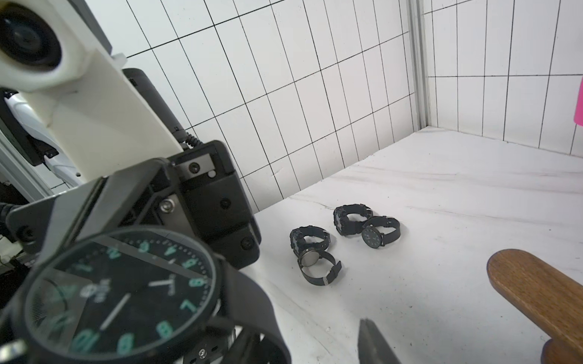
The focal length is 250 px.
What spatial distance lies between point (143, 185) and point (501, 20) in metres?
0.750

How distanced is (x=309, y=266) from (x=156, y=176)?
1.320ft

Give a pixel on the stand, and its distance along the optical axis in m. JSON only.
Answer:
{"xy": [580, 318], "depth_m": 0.195}

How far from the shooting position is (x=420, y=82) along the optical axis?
31.22 inches

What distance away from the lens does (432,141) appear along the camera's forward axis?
707 millimetres

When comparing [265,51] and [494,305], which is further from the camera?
[265,51]

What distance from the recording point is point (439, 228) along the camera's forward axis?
0.436m

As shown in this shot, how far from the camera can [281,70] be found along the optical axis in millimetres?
681

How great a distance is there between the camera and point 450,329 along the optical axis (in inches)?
11.68

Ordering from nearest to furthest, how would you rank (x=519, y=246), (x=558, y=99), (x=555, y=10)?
(x=519, y=246)
(x=555, y=10)
(x=558, y=99)

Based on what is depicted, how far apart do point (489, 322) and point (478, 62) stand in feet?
1.937

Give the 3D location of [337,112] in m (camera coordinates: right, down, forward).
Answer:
(0.141, -0.195, 0.761)

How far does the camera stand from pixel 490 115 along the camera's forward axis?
626mm

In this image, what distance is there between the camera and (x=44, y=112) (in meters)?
0.123

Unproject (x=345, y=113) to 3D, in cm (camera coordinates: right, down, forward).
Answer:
(16.4, -19.4, 76.8)

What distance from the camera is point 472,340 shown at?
0.278 m

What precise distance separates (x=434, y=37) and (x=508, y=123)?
11.86 inches

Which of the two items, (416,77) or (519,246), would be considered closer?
(519,246)
